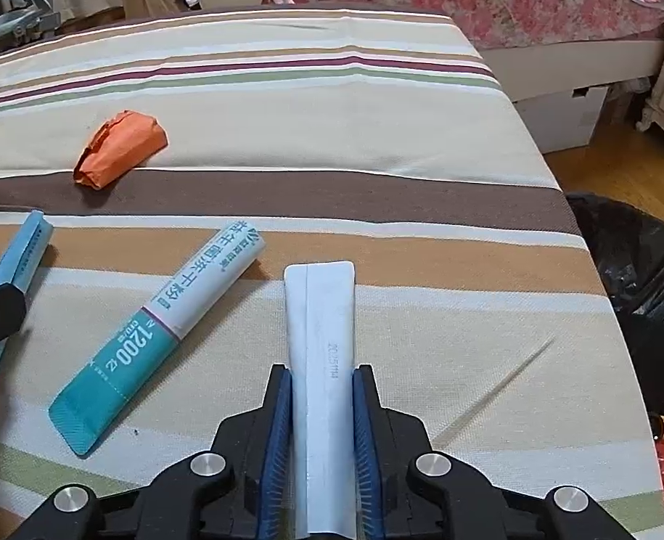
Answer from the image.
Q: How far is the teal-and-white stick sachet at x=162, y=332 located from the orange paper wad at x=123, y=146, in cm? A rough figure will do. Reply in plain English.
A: As the crow flies, the teal-and-white stick sachet at x=162, y=332 to the orange paper wad at x=123, y=146 is 11 cm.
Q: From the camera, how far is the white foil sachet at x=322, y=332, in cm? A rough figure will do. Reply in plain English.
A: The distance from the camera to the white foil sachet at x=322, y=332 is 13 cm.
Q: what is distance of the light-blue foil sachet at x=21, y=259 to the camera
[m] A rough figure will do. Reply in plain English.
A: The light-blue foil sachet at x=21, y=259 is at a depth of 0.14 m.
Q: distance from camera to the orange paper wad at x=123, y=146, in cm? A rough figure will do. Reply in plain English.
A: Relative to the camera, the orange paper wad at x=123, y=146 sits at a depth of 19 cm.
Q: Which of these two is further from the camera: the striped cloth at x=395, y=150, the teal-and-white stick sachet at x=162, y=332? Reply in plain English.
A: Of the striped cloth at x=395, y=150 and the teal-and-white stick sachet at x=162, y=332, the one with the larger depth is the striped cloth.
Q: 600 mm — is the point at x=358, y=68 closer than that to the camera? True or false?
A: True
